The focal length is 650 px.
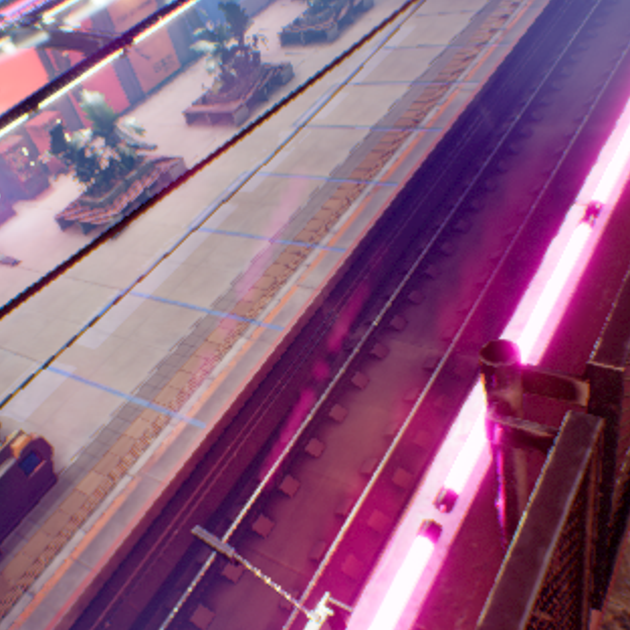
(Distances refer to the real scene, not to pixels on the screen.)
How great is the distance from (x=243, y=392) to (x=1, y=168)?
616 inches

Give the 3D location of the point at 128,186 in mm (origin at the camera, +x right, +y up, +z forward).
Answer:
(-6260, 4185, 21372)

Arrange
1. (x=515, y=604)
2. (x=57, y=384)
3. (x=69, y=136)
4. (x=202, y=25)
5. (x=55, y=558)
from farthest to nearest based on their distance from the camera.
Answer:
(x=202, y=25) > (x=69, y=136) > (x=57, y=384) > (x=55, y=558) > (x=515, y=604)

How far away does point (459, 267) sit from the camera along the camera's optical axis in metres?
17.0

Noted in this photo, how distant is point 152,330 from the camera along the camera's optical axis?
1612cm

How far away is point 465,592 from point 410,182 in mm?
17018

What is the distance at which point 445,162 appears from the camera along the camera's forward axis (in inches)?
783

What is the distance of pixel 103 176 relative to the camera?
2030 centimetres

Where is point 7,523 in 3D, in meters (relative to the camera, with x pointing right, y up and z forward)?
(-6.09, -4.13, 12.16)

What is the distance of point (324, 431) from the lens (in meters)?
14.0

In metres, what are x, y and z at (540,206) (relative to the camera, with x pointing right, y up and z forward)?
(5.93, 2.81, 17.79)

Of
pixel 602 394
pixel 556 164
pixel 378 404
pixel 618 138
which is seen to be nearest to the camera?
pixel 602 394

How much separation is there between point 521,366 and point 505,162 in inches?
781

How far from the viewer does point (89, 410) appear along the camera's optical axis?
14.4 metres

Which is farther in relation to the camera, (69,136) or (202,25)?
(202,25)

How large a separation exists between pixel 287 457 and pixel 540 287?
9598mm

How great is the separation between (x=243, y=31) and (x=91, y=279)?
11.4 meters

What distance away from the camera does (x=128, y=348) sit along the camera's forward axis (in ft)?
51.8

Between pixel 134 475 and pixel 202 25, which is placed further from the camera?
pixel 202 25

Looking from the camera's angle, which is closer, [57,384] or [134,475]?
[134,475]

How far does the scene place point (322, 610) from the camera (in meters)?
3.83

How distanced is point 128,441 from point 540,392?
12.9m

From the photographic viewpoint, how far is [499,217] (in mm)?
18168
